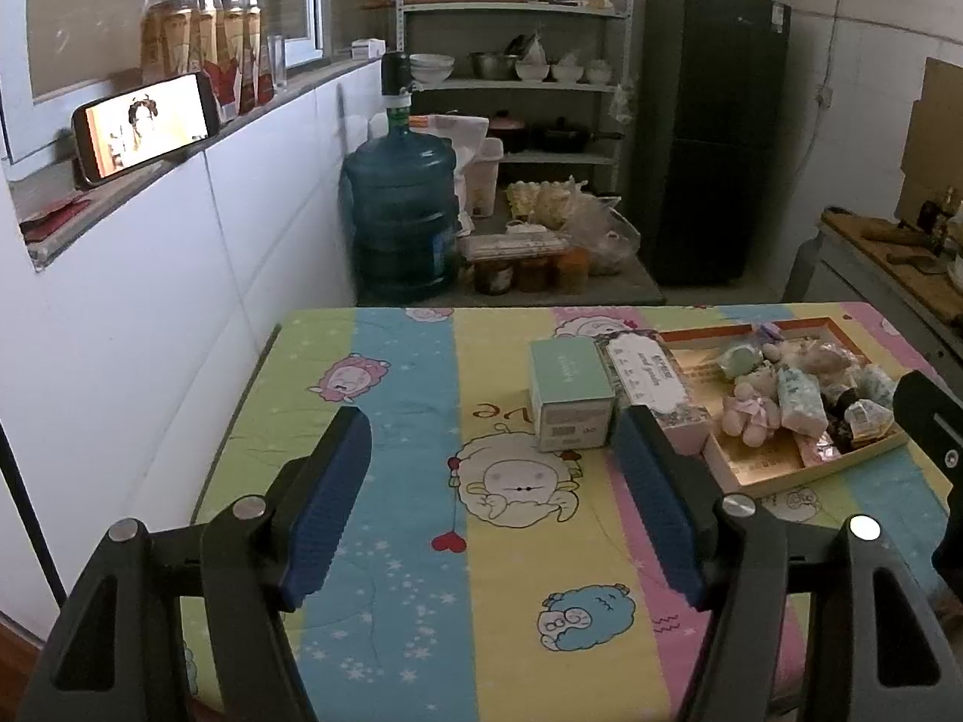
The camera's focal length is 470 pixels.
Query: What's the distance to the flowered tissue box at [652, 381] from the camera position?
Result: ~40.8 cm
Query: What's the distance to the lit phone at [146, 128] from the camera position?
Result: ~30.1 cm
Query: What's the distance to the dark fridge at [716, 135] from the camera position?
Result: ~179.9 cm
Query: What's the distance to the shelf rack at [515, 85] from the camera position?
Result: ~183.7 cm
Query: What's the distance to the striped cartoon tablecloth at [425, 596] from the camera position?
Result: ~28.9 cm
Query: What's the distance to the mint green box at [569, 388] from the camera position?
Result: ~39.1 cm
